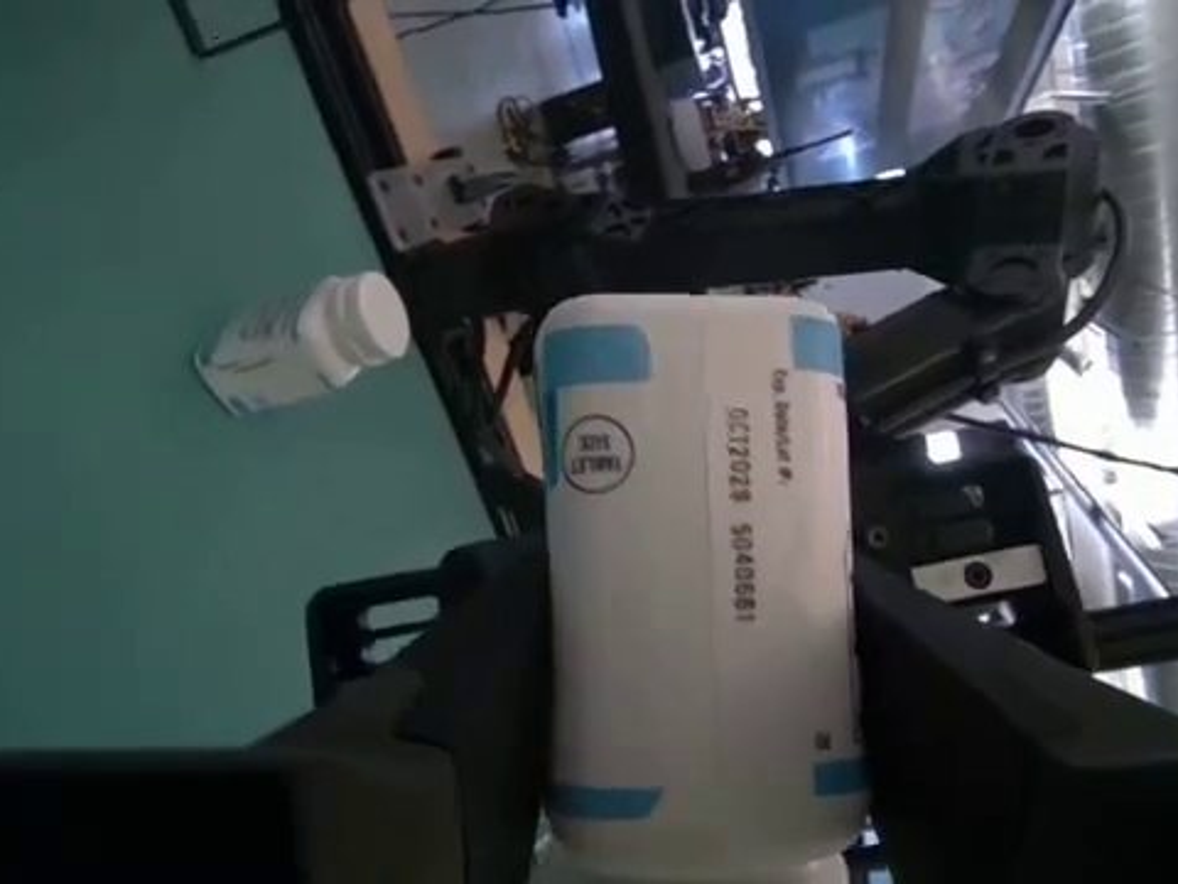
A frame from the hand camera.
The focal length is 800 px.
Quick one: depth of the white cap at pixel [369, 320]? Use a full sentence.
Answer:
Measured from the camera, the white cap at pixel [369, 320] is 34.5 centimeters away.
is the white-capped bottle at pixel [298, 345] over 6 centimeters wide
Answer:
No
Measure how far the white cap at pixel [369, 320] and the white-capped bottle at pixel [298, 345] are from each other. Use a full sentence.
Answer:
A straight line from the white cap at pixel [369, 320] to the white-capped bottle at pixel [298, 345] would be 3.2 centimeters long.
